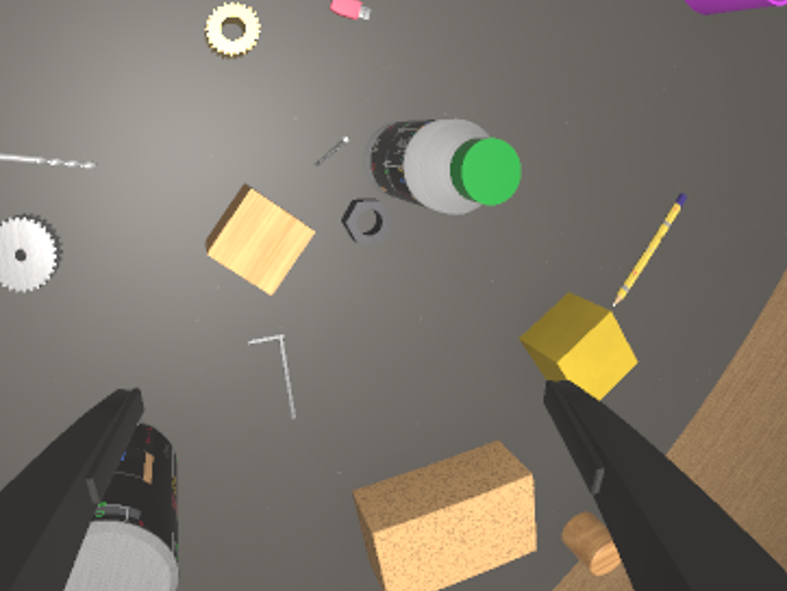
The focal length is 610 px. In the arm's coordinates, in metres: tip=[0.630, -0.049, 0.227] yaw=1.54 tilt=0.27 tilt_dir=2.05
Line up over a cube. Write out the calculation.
Cube: pixel (257, 240)
Going straight down, the gripper lands at: (255, 250)
Gap right in the image ~ 0.002 m
Gap up in the image ~ 0.005 m
Image right, in the arm's axes = (cos(yaw), sin(yaw)) = (cos(1.54), sin(1.54)) = (0.031, 1.000)
Image up, in the arm's axes = (-sin(yaw), cos(yaw)) = (-1.000, 0.031)
Move = gap right * image right + gap up * image up = 0.002 * (0.031, 1.000) + 0.005 * (-1.000, 0.031) = (-0.005, 0.002) m
New position = tip + move = (0.630, -0.049) + (-0.005, 0.002) = (0.625, -0.047) m
Distance to move = sqrt((-0.005)**2 + 0.002**2) = 0.005 m
Lined up already (within 0.02 m)? 0.005 < 0.02, so yes
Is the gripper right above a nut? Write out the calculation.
Nut: pixel (375, 231)
Going straight down, the gripper lands at: (255, 250)
Gap right in the image ~ 0.078 m
Gap up in the image ~ 0.000 m
Image right, in the arm's axes = (cos(yaw), sin(yaw)) = (cos(1.54), sin(1.54)) = (0.031, 1.000)
Image up, in the arm's axes = (-sin(yaw), cos(yaw)) = (-1.000, 0.031)
Move = gap right * image right + gap up * image up = 0.078 * (0.031, 1.000) + 0.000 * (-1.000, 0.031) = (0.002, 0.078) m
New position = tip + move = (0.630, -0.049) + (0.002, 0.078) = (0.632, 0.029) m
Distance to move = sqrt(0.002**2 + 0.078**2) = 0.078 m
Lined up (within 0.02 m)? 0.078 >= 0.02, so no
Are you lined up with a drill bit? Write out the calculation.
Drill bit: pixel (40, 159)
Going straight down, the gripper lands at: (255, 250)
Gap right in the image ~ -0.122 m
Gap up in the image ~ 0.056 m
Image right, in the arm's axes = (cos(yaw), sin(yaw)) = (cos(1.54), sin(1.54)) = (0.031, 1.000)
Image up, in the arm's axes = (-sin(yaw), cos(yaw)) = (-1.000, 0.031)
Move = gap right * image right + gap up * image up = -0.122 * (0.031, 1.000) + 0.056 * (-1.000, 0.031) = (-0.060, -0.120) m
New position = tip + move = (0.630, -0.049) + (-0.060, -0.120) = (0.570, -0.169) m
Distance to move = sqrt((-0.060)**2 + (-0.120)**2) = 0.134 m
Lined up (within 0.02 m)? 0.134 >= 0.02, so no
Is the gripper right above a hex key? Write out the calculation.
Hex key: pixel (285, 366)
Going straight down, the gripper lands at: (255, 250)
Gap right in the image ~ 0.020 m
Gap up in the image ~ -0.084 m
Image right, in the arm's axes = (cos(yaw), sin(yaw)) = (cos(1.54), sin(1.54)) = (0.031, 1.000)
Image up, in the arm's axes = (-sin(yaw), cos(yaw)) = (-1.000, 0.031)
Move = gap right * image right + gap up * image up = 0.020 * (0.031, 1.000) + (-0.084) * (-1.000, 0.031) = (0.085, 0.017) m
New position = tip + move = (0.630, -0.049) + (0.085, 0.017) = (0.715, -0.032) m
Distance to move = sqrt(0.085**2 + 0.017**2) = 0.087 m
Lined up (within 0.02 m)? 0.087 >= 0.02, so no
